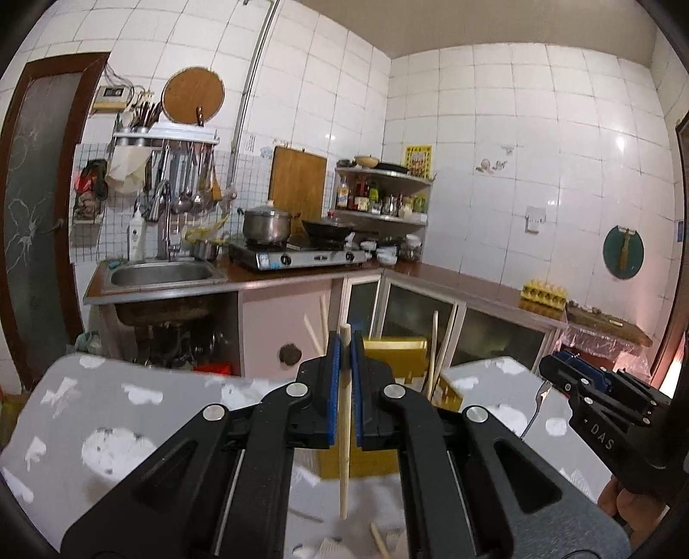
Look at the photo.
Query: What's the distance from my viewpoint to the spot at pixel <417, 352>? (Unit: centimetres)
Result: Approximately 31.5 cm.
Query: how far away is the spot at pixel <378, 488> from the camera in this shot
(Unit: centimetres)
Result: Its depth is about 24.5 cm.
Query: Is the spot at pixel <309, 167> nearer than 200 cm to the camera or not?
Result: Yes.
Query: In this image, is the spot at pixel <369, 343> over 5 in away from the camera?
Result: Yes.
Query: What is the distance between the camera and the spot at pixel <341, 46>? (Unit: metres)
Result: 1.577 m or so.
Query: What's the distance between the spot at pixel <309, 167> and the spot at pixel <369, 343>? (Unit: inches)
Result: Around 64.5 in.
